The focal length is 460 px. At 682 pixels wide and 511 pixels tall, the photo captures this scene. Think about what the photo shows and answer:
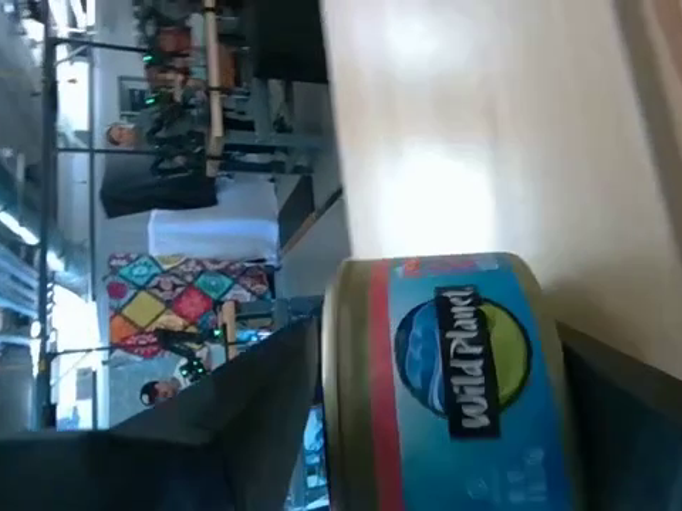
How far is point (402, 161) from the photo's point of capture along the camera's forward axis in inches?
8.25

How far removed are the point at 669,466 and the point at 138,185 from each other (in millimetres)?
4692

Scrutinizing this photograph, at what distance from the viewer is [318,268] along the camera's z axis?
157.44 inches

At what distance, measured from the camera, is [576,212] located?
0.115 m

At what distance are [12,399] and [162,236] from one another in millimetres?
1931

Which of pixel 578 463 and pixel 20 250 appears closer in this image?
pixel 578 463

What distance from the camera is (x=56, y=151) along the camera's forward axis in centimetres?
409.9

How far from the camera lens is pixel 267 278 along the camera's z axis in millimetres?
5297

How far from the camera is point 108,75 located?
3922 millimetres

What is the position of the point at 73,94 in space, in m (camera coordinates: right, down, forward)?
(-2.195, -1.331, 4.006)

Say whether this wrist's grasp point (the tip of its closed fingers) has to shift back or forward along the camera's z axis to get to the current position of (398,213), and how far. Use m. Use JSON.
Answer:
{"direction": "forward", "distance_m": 0.109}

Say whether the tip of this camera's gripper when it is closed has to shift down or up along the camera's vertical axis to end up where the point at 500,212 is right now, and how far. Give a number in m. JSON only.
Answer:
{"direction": "up", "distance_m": 0.034}

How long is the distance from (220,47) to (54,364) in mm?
3283

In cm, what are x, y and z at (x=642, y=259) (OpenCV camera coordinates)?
(6.8, 0.1, 9.8)

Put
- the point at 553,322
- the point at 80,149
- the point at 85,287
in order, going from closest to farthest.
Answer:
the point at 553,322 → the point at 80,149 → the point at 85,287

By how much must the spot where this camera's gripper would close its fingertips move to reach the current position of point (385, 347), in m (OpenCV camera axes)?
(-0.013, -0.003, -0.024)

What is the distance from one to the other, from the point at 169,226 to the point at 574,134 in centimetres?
520.4

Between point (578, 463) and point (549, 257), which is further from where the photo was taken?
point (549, 257)

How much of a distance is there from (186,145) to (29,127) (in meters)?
1.628

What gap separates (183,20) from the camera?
364.0 centimetres

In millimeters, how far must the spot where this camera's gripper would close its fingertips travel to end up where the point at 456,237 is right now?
71

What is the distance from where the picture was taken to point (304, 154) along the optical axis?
404.2 cm

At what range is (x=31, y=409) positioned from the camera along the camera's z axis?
14.667 feet

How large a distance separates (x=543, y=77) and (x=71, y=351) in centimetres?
528.9

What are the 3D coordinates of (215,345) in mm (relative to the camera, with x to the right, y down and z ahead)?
(-849, 617, 3232)

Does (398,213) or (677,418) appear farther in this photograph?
(398,213)

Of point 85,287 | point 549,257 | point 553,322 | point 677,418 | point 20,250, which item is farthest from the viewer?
point 85,287
